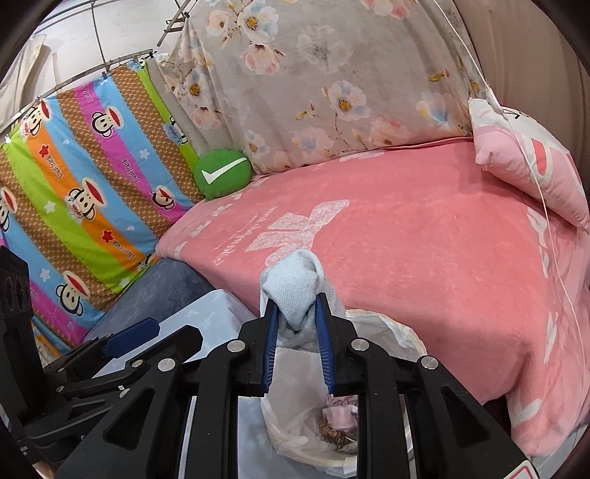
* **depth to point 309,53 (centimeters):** 62.4
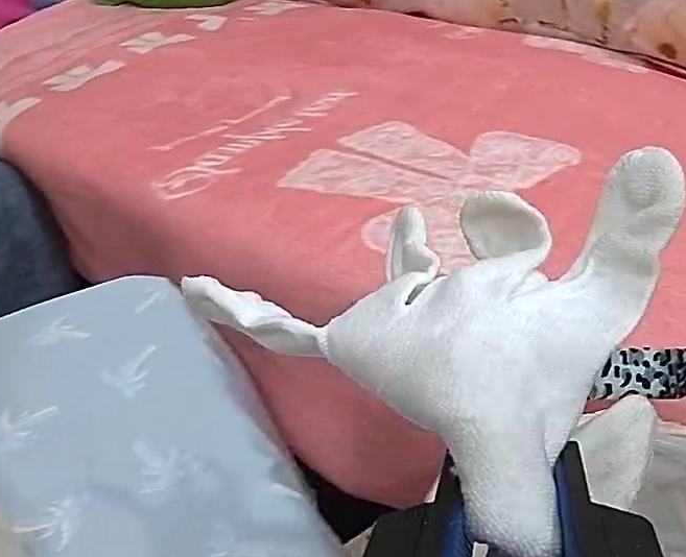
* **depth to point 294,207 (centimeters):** 54.1
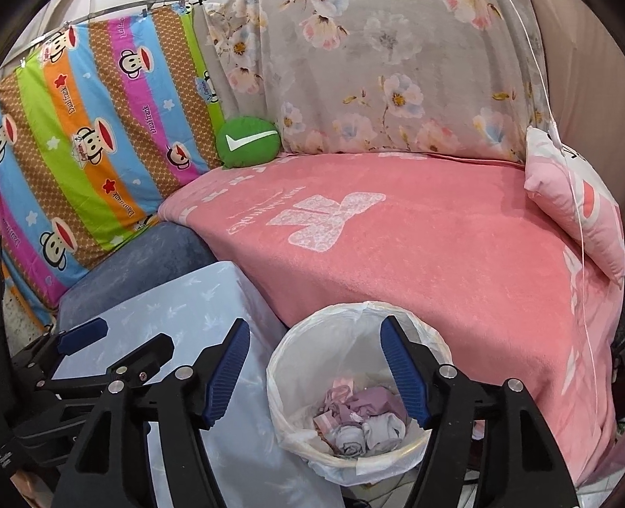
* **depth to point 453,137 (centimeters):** 70.1
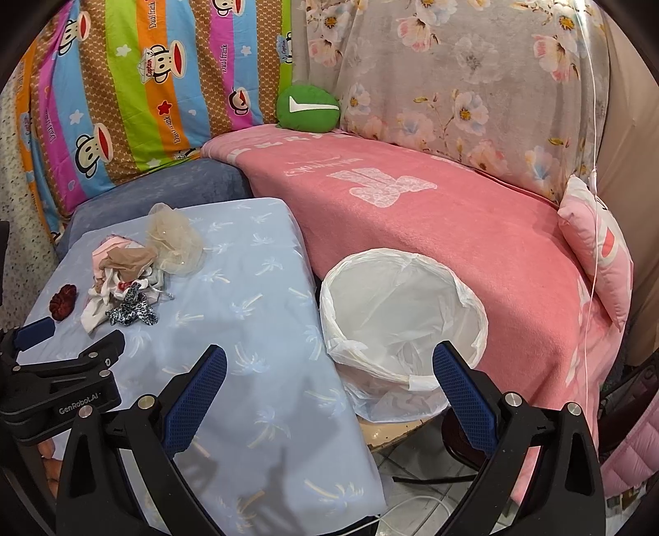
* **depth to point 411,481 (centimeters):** 68.1
